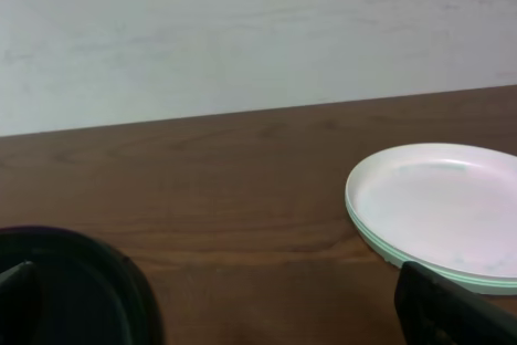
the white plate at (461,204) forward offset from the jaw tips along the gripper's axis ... 21.1 cm
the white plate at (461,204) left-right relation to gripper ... right
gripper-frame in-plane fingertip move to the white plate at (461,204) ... 22.6 cm right; 9.9 cm down
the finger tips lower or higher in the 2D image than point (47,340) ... higher
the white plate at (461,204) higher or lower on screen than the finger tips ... higher
